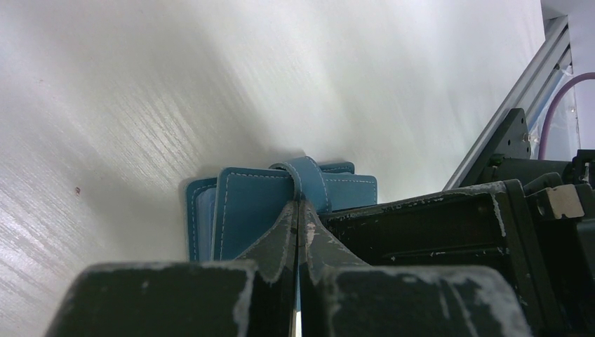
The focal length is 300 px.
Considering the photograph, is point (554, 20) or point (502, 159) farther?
point (554, 20)

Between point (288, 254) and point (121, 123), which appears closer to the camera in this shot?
point (288, 254)

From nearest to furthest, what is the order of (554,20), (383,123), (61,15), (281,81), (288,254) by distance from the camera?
(288,254)
(61,15)
(281,81)
(383,123)
(554,20)

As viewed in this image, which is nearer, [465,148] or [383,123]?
[383,123]

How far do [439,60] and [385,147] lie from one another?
95 millimetres

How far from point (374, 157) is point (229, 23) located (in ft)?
0.402

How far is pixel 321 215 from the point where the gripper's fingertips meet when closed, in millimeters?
12

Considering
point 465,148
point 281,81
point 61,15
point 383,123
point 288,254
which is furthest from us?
point 465,148

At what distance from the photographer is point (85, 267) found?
0.378 ft

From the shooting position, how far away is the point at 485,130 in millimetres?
302

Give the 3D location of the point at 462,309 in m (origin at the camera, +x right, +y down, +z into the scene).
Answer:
(0.016, 0.014, 0.030)

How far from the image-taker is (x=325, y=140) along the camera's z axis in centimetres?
18.0

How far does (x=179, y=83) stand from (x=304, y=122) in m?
0.068

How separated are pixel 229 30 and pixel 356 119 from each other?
93 millimetres

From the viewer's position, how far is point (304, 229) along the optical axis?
10.3 cm

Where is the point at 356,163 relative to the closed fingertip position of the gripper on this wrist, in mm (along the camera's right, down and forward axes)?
(37, -22, 49)

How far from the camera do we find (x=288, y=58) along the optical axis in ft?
0.524

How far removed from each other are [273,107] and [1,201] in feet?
0.364

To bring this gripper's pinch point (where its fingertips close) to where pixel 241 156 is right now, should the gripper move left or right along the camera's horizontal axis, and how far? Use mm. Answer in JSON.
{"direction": "left", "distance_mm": 28}

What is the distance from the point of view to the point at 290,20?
158 millimetres

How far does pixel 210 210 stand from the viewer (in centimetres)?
12.9

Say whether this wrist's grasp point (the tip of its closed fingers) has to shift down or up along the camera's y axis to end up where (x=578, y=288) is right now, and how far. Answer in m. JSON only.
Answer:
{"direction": "down", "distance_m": 0.019}

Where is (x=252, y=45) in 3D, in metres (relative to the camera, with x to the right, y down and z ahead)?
(-0.024, -0.060, 0.147)

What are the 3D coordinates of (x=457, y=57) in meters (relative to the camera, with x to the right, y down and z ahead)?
(0.134, -0.097, 0.260)

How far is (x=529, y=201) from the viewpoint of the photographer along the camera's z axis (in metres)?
0.102

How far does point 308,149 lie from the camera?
173mm

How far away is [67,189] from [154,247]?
0.039 meters
